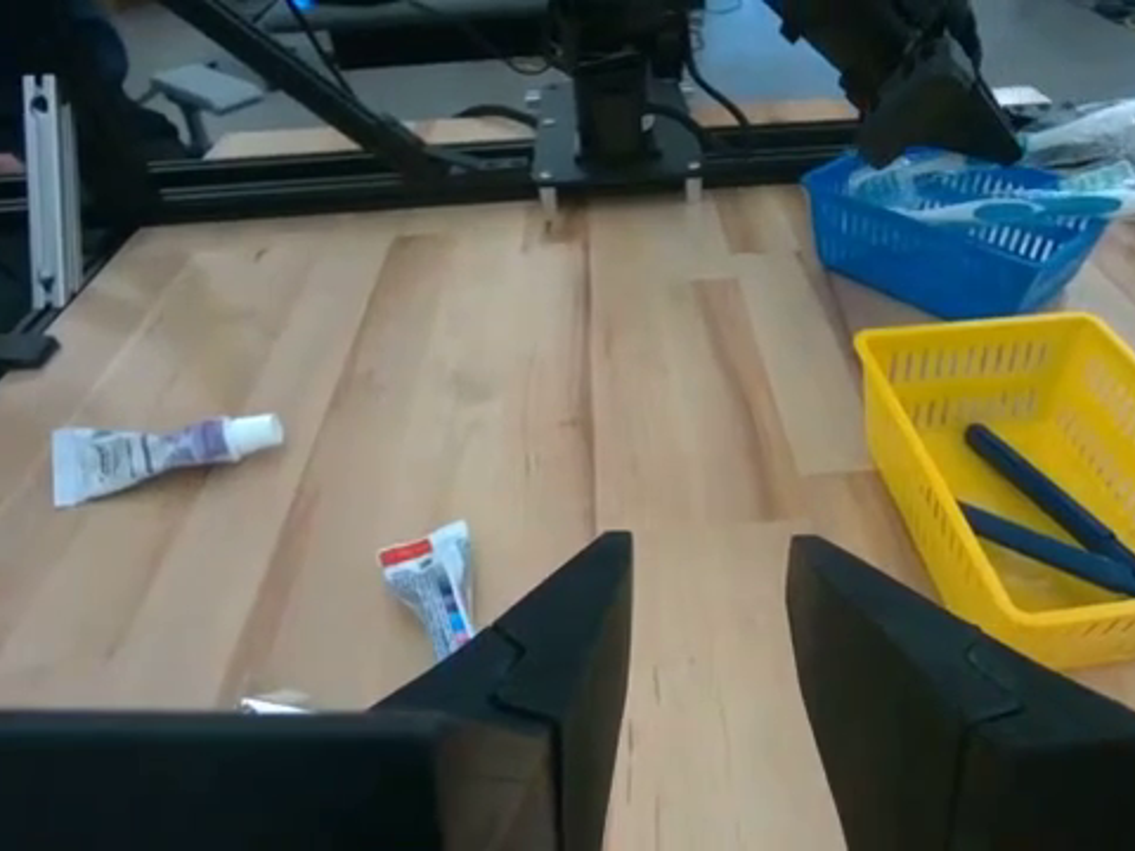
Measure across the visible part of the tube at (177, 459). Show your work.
Physical span ≈ 8.6 cm
Edge pixels: (52, 468), (247, 455)
Span in the image = √((247 - 52)² + (468 - 455)²) = 195 px
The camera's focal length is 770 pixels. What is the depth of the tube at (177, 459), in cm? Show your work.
Distance from the camera = focal length × physical span / span in the image = 770 × 8.6 / 195 = 34.0 cm
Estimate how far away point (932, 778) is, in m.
0.064
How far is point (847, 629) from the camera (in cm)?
8.2
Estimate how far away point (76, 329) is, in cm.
45.8
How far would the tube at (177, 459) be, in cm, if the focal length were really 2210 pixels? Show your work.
Distance from the camera = focal length × physical span / span in the image = 2210 × 8.6 / 195 = 97.5 cm
